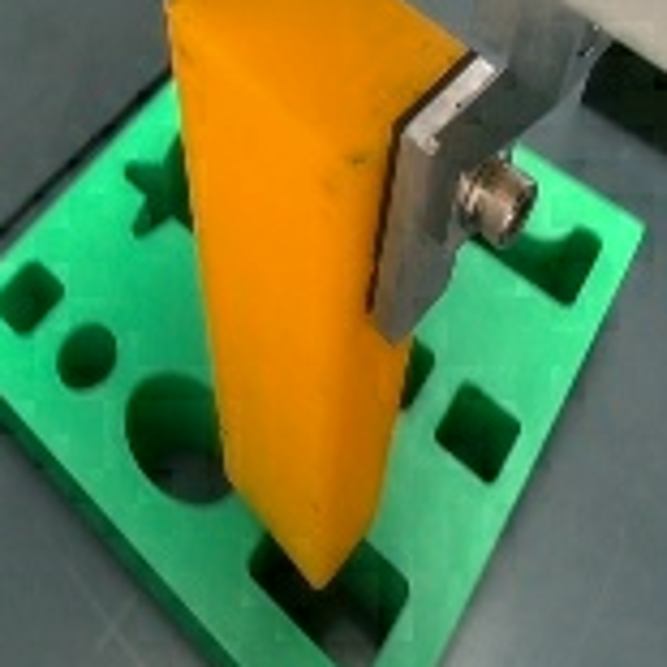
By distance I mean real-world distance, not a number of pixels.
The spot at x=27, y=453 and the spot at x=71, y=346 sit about 2.1 in from each other.
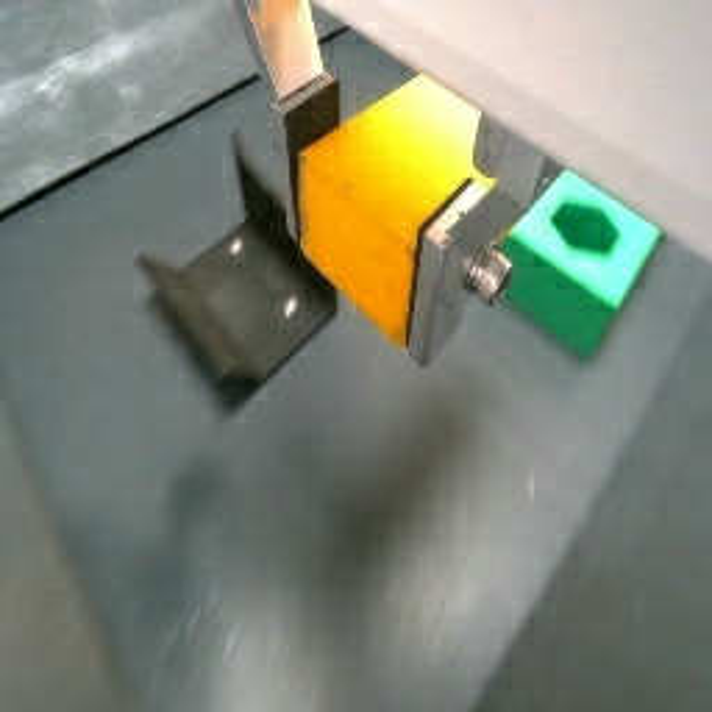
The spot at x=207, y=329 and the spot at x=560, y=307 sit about 10.5 in from each other.
